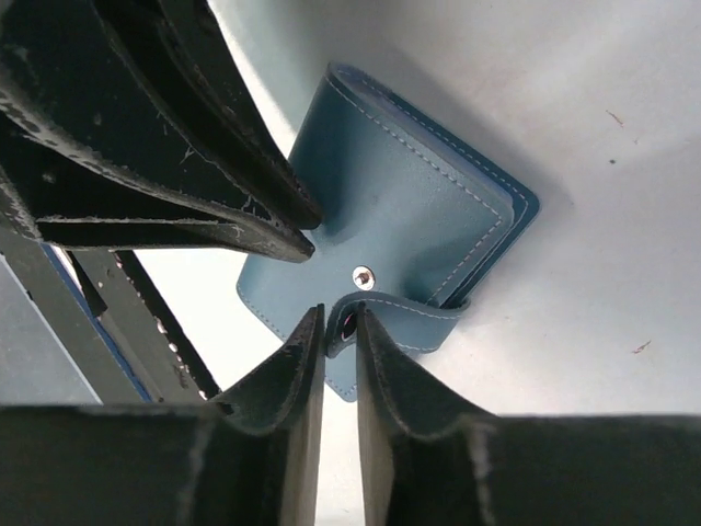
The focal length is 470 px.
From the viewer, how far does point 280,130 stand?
0.176 metres

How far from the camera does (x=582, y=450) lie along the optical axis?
0.104ft

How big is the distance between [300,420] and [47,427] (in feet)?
0.138

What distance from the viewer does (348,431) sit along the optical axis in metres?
0.229

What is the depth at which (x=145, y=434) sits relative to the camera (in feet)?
0.105

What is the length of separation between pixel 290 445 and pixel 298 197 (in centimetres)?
9.8

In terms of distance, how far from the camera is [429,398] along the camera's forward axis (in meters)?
0.079

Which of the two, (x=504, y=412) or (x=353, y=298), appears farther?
(x=504, y=412)

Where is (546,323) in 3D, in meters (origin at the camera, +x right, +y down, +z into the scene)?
(0.065, 0.020, 0.158)

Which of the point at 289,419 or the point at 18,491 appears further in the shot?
the point at 289,419

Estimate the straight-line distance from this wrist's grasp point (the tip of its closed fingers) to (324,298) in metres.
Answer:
0.027

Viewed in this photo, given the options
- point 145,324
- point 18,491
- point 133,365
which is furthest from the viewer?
point 133,365

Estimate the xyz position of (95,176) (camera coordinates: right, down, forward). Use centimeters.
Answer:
(-6.4, -2.2, 11.8)

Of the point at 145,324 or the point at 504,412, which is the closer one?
the point at 504,412

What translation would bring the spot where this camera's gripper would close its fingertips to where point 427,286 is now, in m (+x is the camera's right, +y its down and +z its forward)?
(0.028, -0.009, 0.002)

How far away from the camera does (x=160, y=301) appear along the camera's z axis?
0.264m

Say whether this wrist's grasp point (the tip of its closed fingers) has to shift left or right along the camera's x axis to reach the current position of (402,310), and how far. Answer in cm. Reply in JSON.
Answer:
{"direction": "right", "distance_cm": 2.0}

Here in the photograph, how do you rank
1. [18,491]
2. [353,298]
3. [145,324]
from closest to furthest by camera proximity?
[18,491]
[353,298]
[145,324]

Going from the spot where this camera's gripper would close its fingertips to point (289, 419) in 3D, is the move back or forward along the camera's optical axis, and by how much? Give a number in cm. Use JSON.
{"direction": "back", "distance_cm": 8.3}

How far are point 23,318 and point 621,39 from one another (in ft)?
1.326

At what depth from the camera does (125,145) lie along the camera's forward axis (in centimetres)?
8.3

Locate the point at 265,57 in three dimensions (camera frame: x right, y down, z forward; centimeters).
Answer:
(-3.0, -7.3, 16.7)

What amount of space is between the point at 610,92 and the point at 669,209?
35mm

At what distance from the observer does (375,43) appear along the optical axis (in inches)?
5.77

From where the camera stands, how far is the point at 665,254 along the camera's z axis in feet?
0.433

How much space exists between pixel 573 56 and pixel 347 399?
141 mm

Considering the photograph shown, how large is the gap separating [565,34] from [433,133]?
0.043 metres
